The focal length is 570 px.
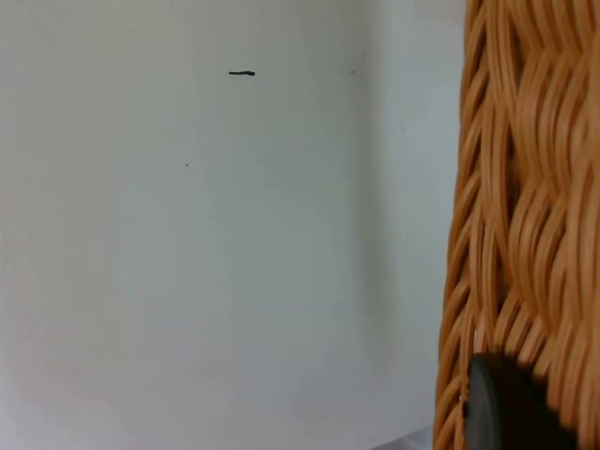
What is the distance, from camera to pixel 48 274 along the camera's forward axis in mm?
280

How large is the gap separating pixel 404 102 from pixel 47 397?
0.26m

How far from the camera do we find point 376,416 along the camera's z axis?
37.2cm

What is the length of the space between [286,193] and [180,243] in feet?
0.22

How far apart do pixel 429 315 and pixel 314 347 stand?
0.09 m

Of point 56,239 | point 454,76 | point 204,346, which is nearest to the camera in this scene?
point 56,239

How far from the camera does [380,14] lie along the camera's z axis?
0.34 metres

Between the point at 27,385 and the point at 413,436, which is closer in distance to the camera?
the point at 27,385

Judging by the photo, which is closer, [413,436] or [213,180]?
[213,180]

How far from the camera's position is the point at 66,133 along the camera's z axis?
0.28 metres

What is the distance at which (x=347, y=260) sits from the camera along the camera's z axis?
35.0 cm

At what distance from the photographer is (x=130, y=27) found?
28.3cm

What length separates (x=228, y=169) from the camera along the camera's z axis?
0.31 m

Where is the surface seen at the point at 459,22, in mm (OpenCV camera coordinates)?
(99, -134, 366)

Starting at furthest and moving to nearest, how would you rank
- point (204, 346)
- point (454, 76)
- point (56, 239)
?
1. point (454, 76)
2. point (204, 346)
3. point (56, 239)

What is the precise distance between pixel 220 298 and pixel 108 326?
6.0cm

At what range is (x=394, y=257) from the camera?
0.36 meters

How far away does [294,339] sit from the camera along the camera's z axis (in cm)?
34.1

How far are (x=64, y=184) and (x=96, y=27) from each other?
7.6 centimetres

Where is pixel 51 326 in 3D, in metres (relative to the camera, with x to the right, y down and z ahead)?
(-0.123, 0.045, 0.283)

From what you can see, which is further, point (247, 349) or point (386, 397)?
point (386, 397)

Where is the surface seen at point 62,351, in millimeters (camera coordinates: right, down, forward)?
(-119, 57, 287)

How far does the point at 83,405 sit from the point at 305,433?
5.14 inches
